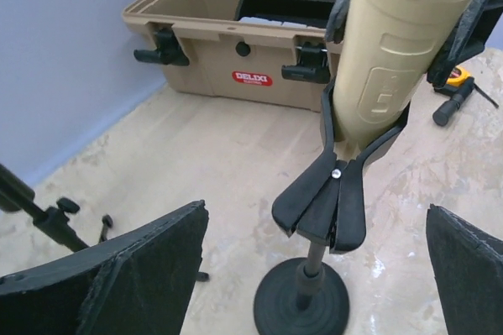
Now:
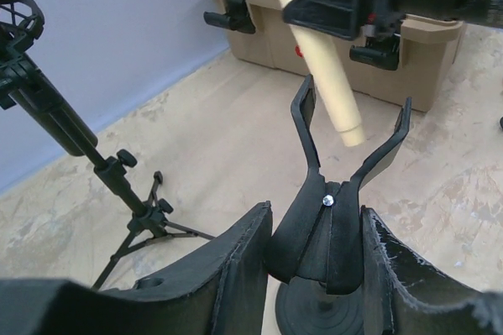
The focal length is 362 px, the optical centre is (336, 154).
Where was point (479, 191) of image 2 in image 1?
[422, 183]
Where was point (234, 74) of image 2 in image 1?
[175, 107]
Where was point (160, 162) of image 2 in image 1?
[108, 205]
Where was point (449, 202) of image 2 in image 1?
[396, 199]
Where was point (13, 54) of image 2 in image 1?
out of view
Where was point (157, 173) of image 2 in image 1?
[105, 217]
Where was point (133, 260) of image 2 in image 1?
hidden
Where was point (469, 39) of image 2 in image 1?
hidden
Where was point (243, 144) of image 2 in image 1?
[192, 175]
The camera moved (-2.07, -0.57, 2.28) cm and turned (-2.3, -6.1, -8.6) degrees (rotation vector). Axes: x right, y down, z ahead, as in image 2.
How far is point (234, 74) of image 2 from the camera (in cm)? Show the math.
Match in image 1: (175, 107)
Lens distortion: small
With the camera's turn undone = (175, 107) rotated by (2.3, 6.1, 8.6) degrees = (228, 74)
Disparity in x = 228 − 234 = -6 px, too small to triangulate
Depth by eye ≈ 70.1 cm
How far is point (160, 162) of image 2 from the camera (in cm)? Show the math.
Match in image 1: (108, 205)
Lens distortion: small
With the camera's turn undone = (108, 205) rotated by (2.3, 6.1, 8.6) degrees = (155, 158)
Disparity in x = 155 − 160 = -5 px, too small to triangulate
Depth by eye ≈ 56.2 cm
